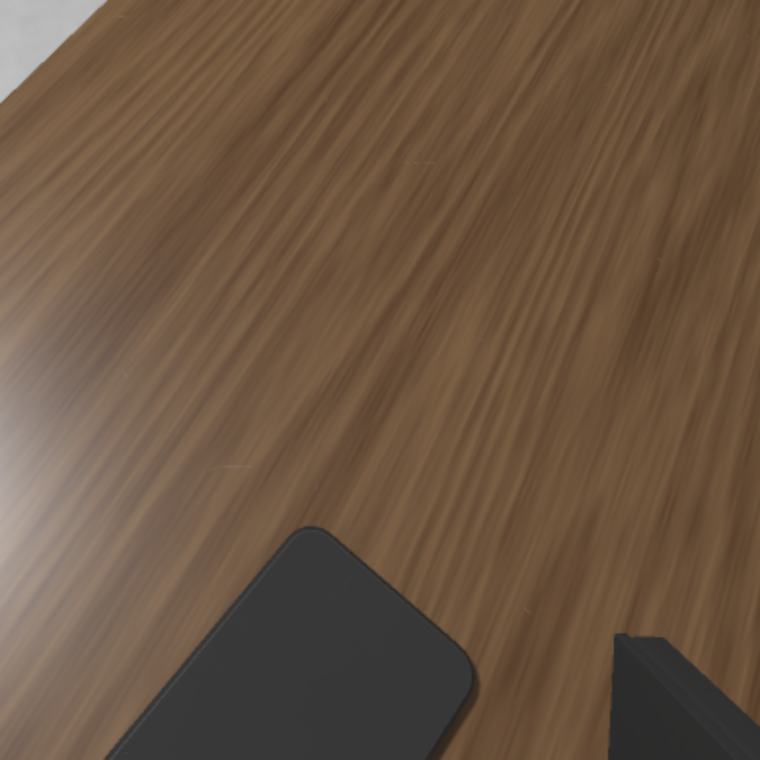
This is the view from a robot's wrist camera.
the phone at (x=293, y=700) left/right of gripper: right
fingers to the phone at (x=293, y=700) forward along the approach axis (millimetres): 140
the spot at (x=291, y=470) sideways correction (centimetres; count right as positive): 1.5
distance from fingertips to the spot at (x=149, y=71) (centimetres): 31.3
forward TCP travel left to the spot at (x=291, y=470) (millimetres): 184
